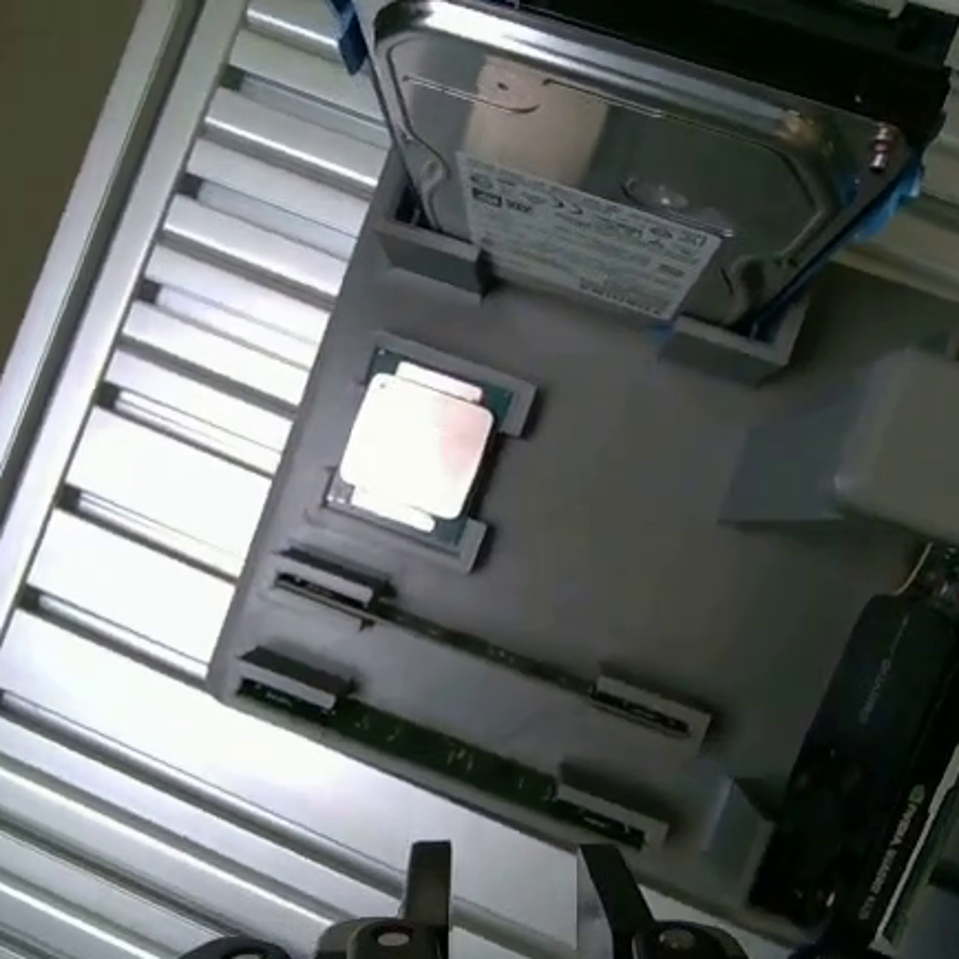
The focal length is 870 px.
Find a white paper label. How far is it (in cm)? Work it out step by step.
Position in the image: (564, 237)
Edge pixels: (467, 207), (697, 280)
Apparent size = √((697 - 467)² + (280 - 207)²) = 241 px
Actual size ≈ 6.2 cm
Distance from the camera = focal length · actual size / apparent size = 870 · 6.2 / 241 = 22.4 cm
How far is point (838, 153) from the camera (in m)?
0.145
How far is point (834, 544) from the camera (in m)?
0.280
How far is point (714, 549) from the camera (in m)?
0.284
